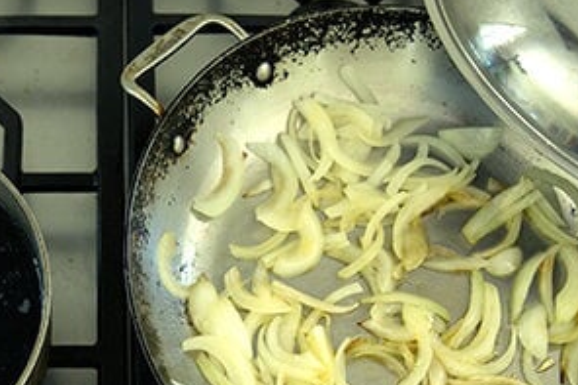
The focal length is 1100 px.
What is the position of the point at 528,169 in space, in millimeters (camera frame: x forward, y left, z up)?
(889, -187, 18)

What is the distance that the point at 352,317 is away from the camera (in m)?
0.81

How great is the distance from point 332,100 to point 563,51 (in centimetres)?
25

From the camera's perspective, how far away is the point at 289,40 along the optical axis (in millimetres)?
873

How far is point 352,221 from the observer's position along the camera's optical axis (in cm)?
85

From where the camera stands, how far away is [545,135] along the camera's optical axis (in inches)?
26.9

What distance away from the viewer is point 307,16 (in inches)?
34.0

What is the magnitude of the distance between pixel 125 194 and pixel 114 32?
0.47 ft

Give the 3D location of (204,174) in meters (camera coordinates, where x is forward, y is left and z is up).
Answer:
(0.85, 0.07, 0.01)

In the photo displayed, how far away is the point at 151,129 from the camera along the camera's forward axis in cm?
83

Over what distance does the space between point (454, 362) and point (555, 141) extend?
7.5 inches

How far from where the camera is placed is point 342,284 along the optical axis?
0.83 m

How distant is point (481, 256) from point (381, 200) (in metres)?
0.09

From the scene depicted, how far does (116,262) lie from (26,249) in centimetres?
9

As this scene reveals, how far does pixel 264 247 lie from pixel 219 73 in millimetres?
137

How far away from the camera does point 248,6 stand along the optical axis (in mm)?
945

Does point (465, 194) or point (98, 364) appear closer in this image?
point (98, 364)

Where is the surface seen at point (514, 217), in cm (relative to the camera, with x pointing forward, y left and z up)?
(86, -17, -2)

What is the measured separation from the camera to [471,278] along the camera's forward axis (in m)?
0.84

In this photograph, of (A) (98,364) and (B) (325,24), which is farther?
(B) (325,24)

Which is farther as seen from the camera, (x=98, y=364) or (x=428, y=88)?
(x=428, y=88)
